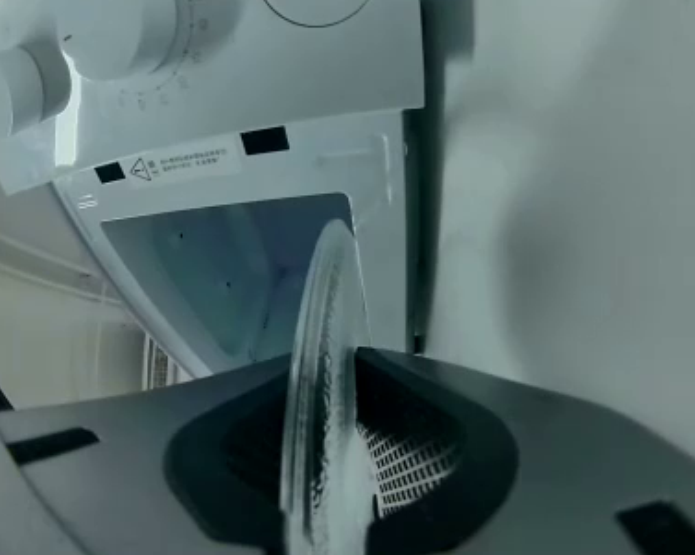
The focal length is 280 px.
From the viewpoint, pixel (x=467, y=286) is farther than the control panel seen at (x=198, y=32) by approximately 66 mm.
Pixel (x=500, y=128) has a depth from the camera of 67 mm.
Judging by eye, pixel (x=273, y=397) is 80 mm from the camera.
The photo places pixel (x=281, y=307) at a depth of 470 mm.
